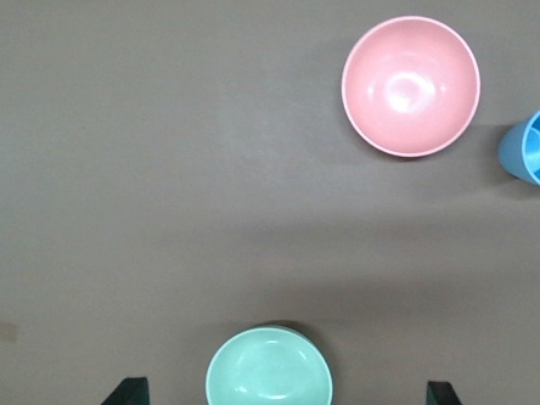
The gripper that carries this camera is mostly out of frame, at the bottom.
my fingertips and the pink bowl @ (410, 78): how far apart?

approximately 406 mm

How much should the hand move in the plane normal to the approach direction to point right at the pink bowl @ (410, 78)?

right: 107 mm, then up: 169 mm

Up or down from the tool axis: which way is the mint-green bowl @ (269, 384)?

down

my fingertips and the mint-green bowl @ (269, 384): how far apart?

approximately 409 mm

